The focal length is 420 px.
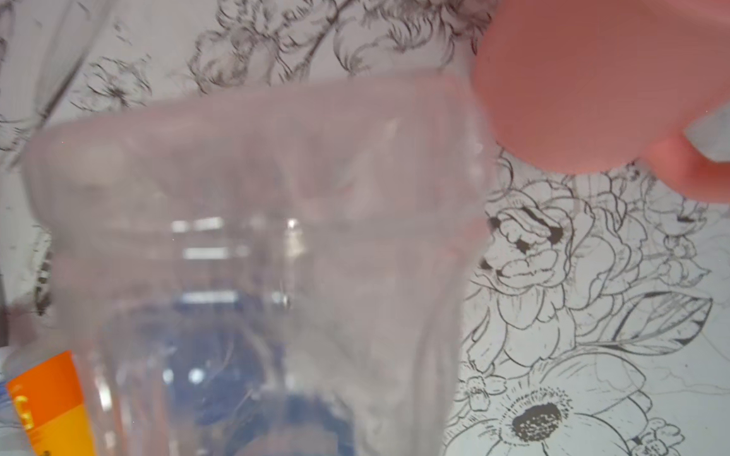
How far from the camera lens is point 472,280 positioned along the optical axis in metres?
0.232

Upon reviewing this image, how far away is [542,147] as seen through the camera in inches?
8.70

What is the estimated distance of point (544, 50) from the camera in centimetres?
17.2

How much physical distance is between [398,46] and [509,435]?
199 millimetres

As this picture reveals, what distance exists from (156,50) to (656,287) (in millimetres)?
298

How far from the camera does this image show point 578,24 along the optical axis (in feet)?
0.489

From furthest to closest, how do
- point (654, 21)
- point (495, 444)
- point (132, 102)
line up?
point (132, 102)
point (495, 444)
point (654, 21)

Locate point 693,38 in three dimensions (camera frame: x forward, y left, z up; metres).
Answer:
(0.130, -0.080, 0.043)

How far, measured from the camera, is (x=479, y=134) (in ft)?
0.794

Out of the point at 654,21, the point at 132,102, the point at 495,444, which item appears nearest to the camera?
the point at 654,21

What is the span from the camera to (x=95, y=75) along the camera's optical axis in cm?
25.6

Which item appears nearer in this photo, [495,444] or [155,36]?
[495,444]

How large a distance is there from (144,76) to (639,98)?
9.79 inches

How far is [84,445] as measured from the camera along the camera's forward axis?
166 millimetres

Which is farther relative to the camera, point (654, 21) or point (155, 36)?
point (155, 36)

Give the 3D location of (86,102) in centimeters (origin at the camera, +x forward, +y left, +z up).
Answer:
(25.4, 18.0, 7.7)

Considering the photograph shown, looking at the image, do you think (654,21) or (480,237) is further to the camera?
(480,237)

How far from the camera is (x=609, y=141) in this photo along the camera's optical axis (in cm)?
20.1

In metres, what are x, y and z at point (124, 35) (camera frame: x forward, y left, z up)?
(0.259, 0.155, 0.116)

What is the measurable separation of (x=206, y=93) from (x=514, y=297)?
0.203 meters

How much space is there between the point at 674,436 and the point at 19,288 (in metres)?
0.366

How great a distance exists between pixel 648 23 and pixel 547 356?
0.145 meters

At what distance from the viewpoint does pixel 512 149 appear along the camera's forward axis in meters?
0.238
